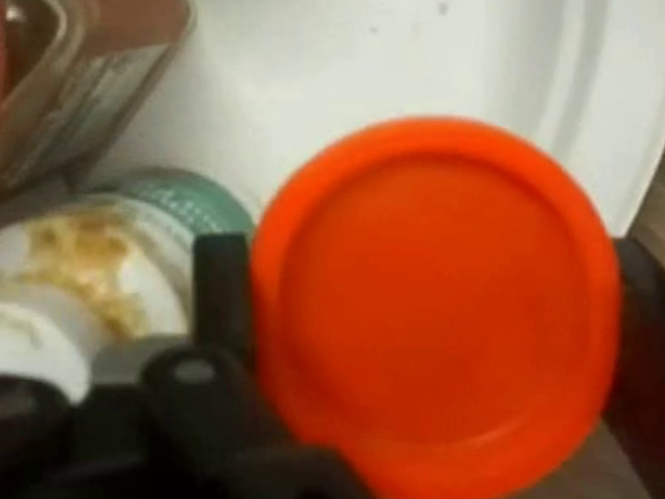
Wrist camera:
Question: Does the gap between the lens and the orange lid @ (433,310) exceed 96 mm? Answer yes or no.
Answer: yes

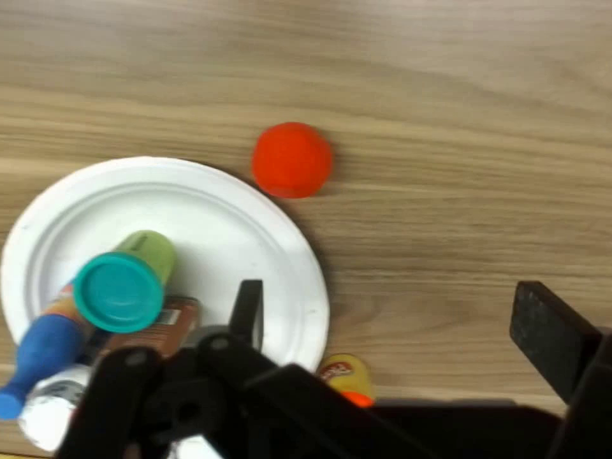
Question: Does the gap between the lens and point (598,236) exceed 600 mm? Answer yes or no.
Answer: no

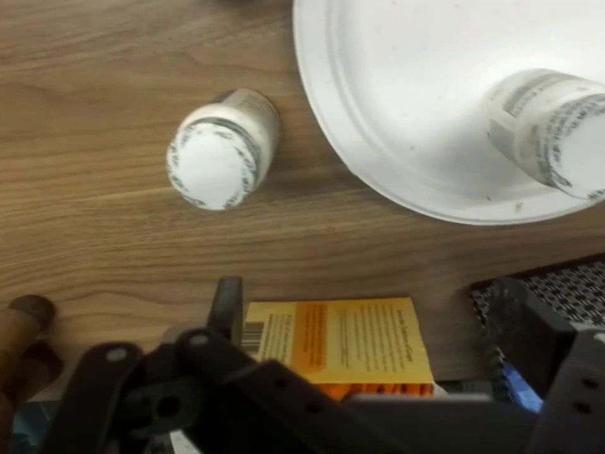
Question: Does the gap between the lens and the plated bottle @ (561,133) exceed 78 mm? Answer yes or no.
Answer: yes

